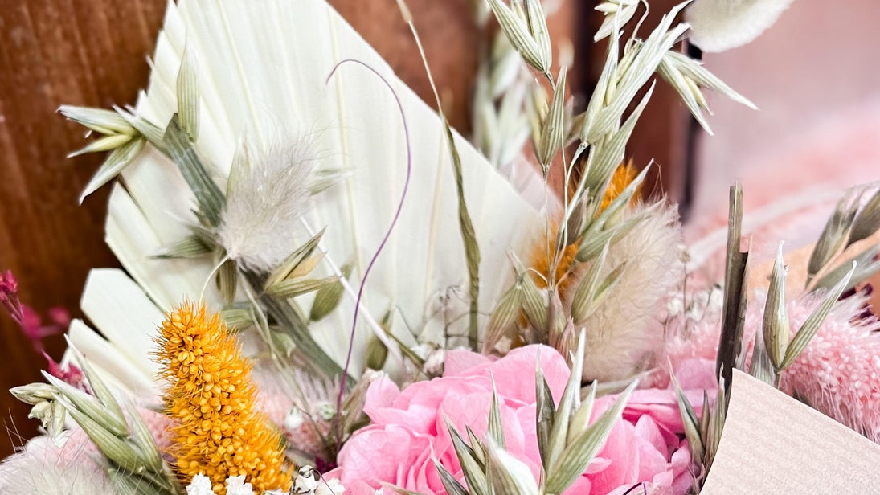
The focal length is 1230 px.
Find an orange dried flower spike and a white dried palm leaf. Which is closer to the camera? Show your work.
Orange dried flower spike: at (217, 415), depth ≈ 19.3 cm
White dried palm leaf: at (264, 101), depth ≈ 23.2 cm
Compare the depths: 19.3 < 23.2
Closer to the camera: orange dried flower spike
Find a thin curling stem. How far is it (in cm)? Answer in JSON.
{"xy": [448, 128], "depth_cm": 22.3}
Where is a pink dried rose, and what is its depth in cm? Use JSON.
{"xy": [468, 411], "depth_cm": 19.2}
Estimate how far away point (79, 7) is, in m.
0.24
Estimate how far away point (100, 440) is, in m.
0.20
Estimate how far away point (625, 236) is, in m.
0.21
